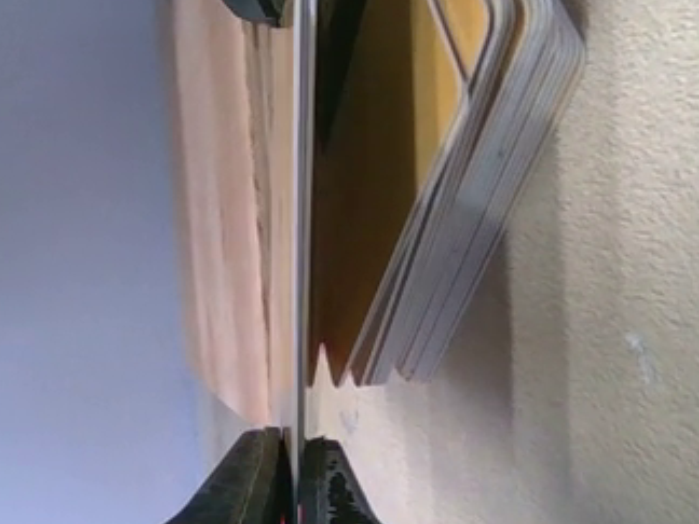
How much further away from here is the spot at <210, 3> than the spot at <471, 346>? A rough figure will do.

The spot at <210, 3> sits deeper in the scene than the spot at <471, 346>, by 15 centimetres.

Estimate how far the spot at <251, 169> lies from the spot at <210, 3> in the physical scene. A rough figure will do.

distance from the spot at <210, 3> to the spot at <251, 169> is roughly 7 centimetres

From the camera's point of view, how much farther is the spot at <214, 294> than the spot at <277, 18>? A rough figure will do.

How much farther the spot at <214, 294> is than the spot at <277, 18> from the camera: 20 centimetres.

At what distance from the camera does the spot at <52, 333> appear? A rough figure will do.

In camera coordinates, the spot at <52, 333> has a depth of 53 centimetres.

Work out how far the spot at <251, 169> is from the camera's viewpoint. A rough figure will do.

The depth at the spot at <251, 169> is 27 centimetres.

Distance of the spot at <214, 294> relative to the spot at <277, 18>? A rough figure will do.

As the crow flies, the spot at <277, 18> to the spot at <214, 294> is 21 centimetres.

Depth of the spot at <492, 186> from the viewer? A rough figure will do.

Measured from the camera, the spot at <492, 186> is 14 centimetres away.

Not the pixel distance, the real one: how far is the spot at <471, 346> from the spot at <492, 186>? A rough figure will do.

The spot at <492, 186> lies at a distance from the spot at <471, 346> of about 4 centimetres.

